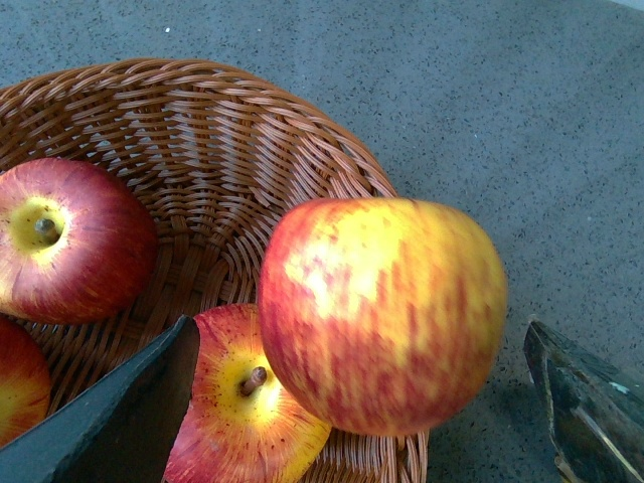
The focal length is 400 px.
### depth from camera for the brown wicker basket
That's 21.8cm.

